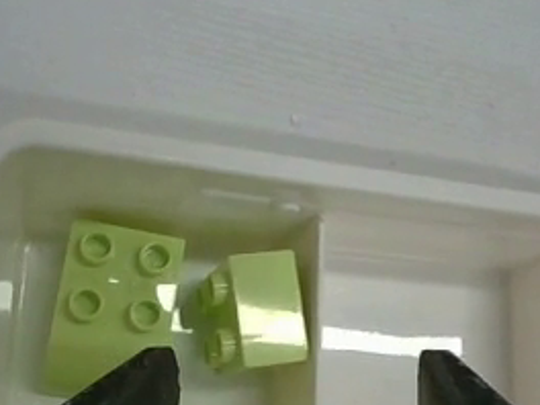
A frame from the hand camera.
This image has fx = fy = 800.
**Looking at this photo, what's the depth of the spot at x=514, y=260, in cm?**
26.4

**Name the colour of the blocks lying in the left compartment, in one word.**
Green

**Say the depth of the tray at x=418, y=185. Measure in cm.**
21.4

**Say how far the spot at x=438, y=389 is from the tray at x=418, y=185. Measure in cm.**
10.3

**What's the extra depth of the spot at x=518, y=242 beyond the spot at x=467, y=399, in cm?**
13.5

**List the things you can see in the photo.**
Two green toy blocks, a white divided tray, dark gripper fingers, a white surface

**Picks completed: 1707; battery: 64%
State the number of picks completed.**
1707 picks

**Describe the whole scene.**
A white tray with a divider sits on a pale surface. Two light green toy blocks lie in the left compartment, while the visible part of the right one is empty. Two dark gripper fingertips show at the bottom edge.

